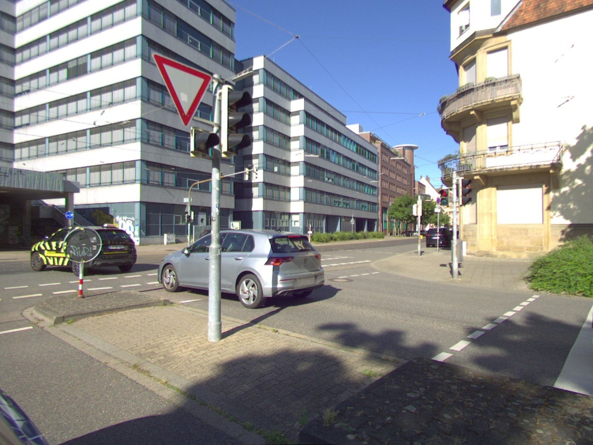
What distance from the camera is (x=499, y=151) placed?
1863 cm

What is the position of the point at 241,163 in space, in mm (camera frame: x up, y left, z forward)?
(7942, 7548, 51079)

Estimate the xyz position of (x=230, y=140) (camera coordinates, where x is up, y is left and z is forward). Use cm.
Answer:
(98, 81, 456)

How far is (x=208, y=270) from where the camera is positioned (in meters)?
7.57

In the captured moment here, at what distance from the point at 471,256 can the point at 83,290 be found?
18.2m

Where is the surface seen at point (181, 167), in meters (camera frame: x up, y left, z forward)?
(5.55, 11.92, 38.25)

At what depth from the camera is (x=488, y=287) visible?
10325mm

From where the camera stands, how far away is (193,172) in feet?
132

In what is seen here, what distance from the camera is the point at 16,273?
12.8 m

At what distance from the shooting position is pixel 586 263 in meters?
9.48

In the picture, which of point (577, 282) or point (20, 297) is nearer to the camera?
point (20, 297)

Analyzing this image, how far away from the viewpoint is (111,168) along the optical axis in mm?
35981

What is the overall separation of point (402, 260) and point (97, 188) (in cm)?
3110

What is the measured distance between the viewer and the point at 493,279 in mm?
11733

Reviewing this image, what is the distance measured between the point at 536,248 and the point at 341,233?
39.2 metres

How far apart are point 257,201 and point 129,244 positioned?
1503 inches

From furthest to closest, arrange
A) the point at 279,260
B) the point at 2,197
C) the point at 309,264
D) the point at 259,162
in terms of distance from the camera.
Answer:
the point at 259,162 > the point at 2,197 > the point at 309,264 > the point at 279,260

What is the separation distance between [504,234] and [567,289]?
9.85 meters

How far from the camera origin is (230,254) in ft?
24.1

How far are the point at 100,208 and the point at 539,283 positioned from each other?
37508 mm

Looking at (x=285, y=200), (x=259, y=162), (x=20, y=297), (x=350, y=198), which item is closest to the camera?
(x=20, y=297)

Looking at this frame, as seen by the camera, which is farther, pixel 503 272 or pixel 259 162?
pixel 259 162
